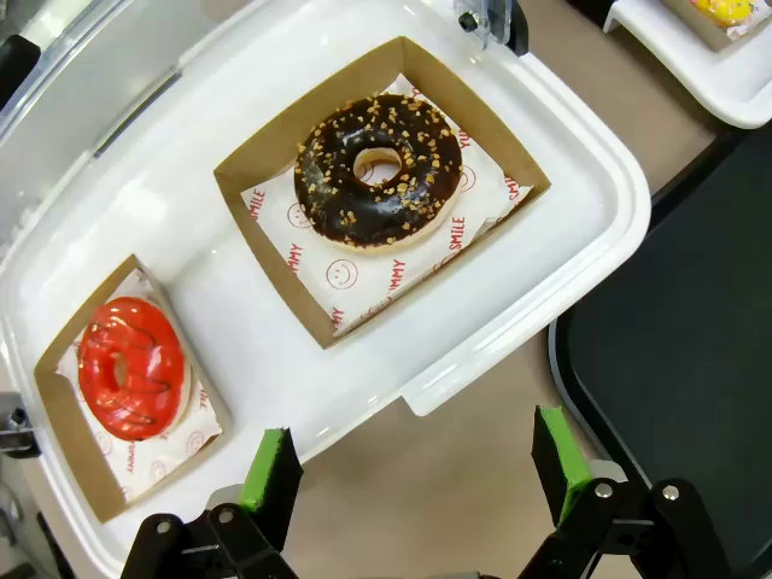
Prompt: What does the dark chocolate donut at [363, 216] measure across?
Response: about 9.1 cm

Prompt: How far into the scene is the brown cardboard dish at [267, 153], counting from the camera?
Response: about 24.6 cm

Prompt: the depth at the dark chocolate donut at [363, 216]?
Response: about 21.3 cm

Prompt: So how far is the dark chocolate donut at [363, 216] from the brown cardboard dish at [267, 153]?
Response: about 8.6 cm

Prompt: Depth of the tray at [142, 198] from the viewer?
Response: about 28.1 cm

